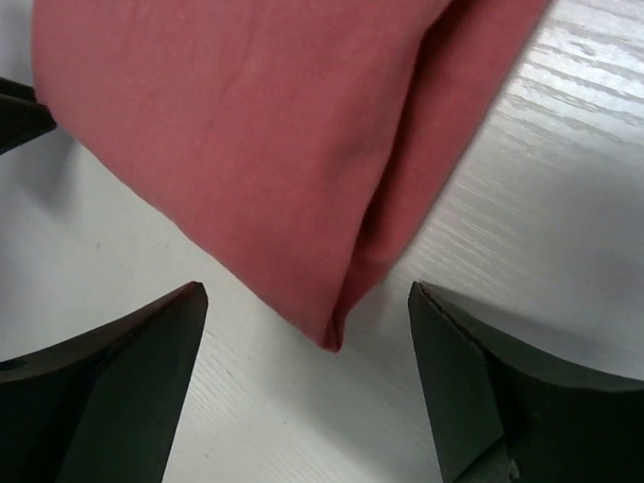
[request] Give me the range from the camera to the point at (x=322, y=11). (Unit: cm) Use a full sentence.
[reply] The point at (x=322, y=11) lies at roughly 13 cm from the camera.
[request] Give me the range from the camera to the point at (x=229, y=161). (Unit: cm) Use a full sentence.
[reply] The point at (x=229, y=161) lies at roughly 16 cm from the camera.
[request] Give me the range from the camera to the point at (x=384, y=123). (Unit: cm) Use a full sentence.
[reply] The point at (x=384, y=123) lies at roughly 13 cm from the camera.
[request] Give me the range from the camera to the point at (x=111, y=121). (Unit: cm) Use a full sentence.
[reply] The point at (x=111, y=121) lies at roughly 20 cm from the camera.
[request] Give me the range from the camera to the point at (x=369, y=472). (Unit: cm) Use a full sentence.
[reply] The point at (x=369, y=472) lies at roughly 17 cm from the camera.
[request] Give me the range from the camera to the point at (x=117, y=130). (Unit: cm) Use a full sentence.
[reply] The point at (x=117, y=130) lies at roughly 20 cm from the camera.
